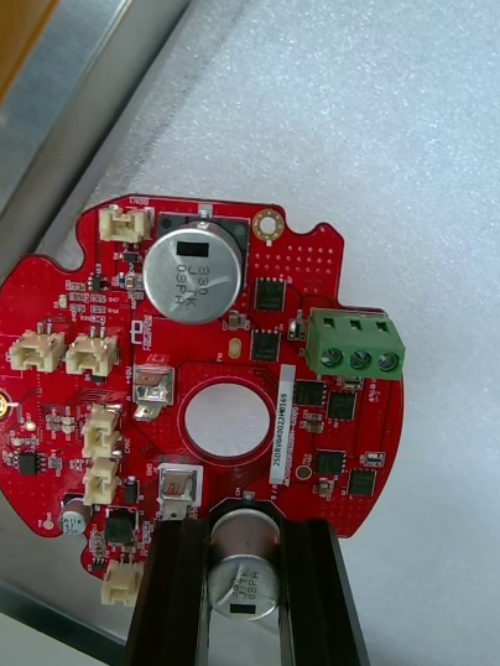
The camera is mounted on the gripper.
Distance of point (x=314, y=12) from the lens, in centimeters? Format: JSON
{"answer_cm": 11.1}
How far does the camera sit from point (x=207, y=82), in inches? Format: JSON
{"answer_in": 4.5}
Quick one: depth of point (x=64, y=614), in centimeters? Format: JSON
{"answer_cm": 17.9}
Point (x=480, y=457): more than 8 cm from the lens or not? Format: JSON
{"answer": true}
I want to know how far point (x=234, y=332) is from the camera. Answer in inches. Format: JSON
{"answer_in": 4.8}
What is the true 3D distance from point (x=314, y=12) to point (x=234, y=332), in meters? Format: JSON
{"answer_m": 0.079}
